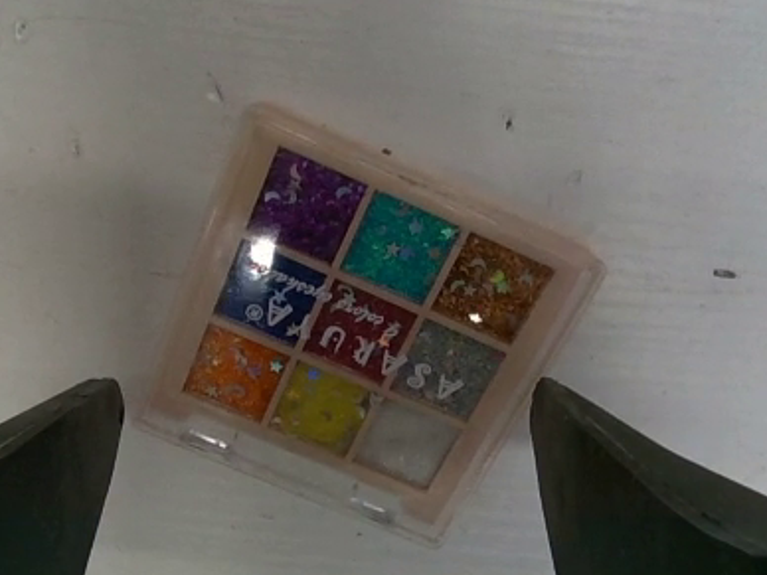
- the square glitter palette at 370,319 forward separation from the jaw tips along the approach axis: 1.7 cm
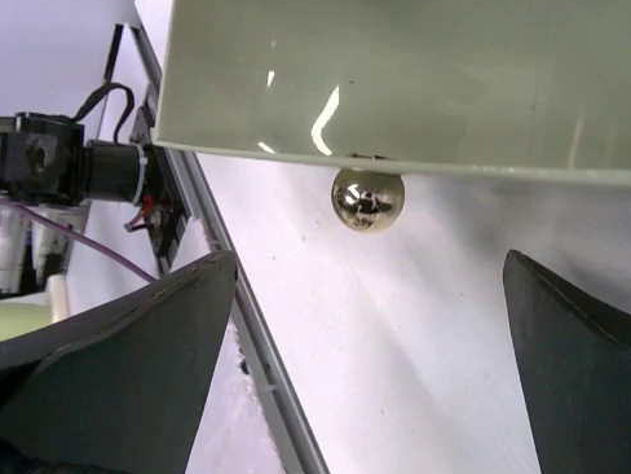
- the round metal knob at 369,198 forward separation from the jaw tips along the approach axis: 1.6 cm
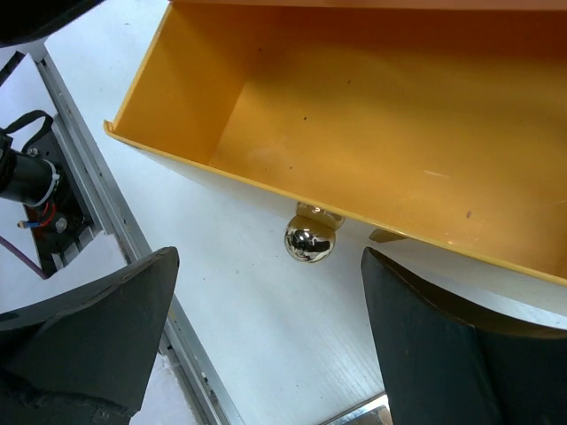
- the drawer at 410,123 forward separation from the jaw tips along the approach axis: 7.4 cm
